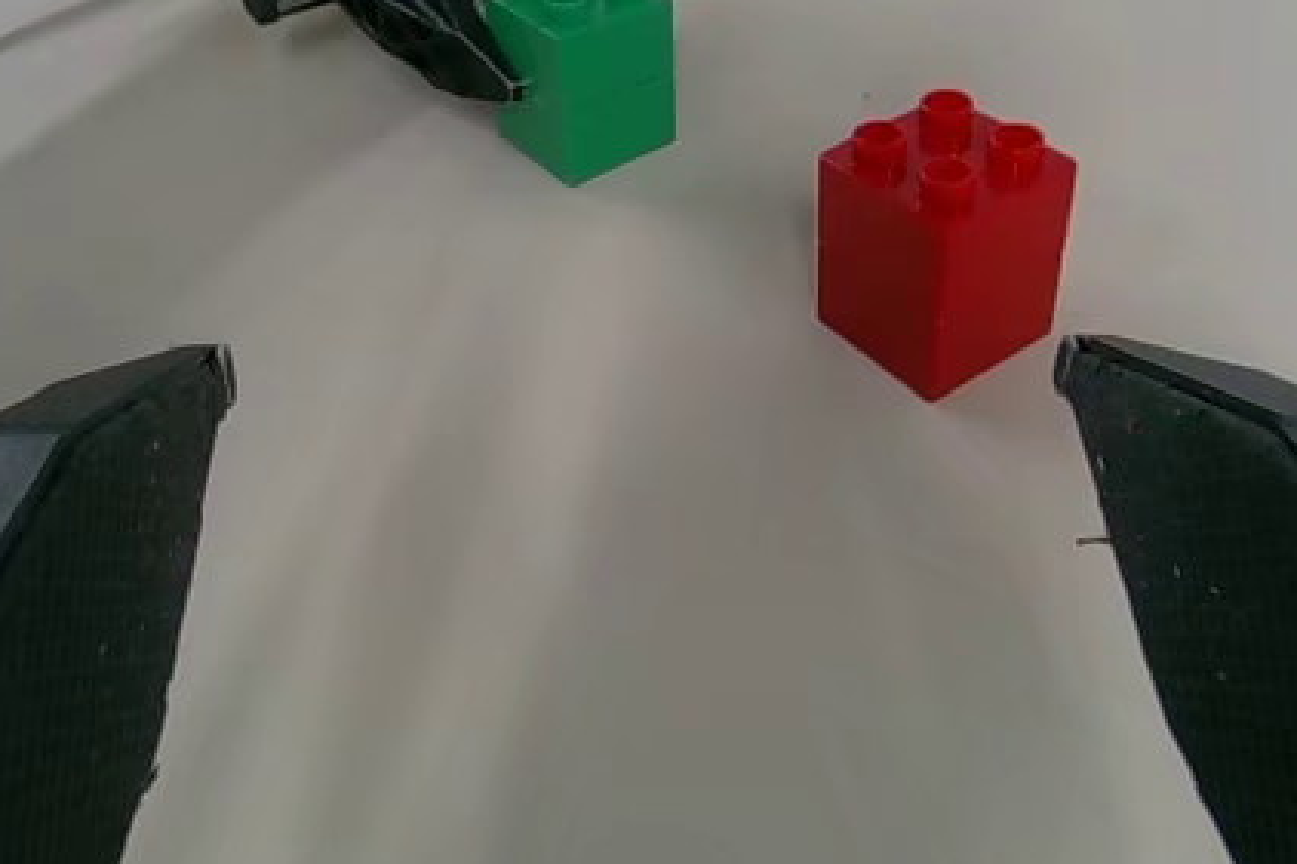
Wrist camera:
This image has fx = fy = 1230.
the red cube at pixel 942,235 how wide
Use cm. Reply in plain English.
The width of the red cube at pixel 942,235 is 4.3 cm.
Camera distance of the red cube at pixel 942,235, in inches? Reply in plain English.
The red cube at pixel 942,235 has a depth from the camera of 7.7 in.
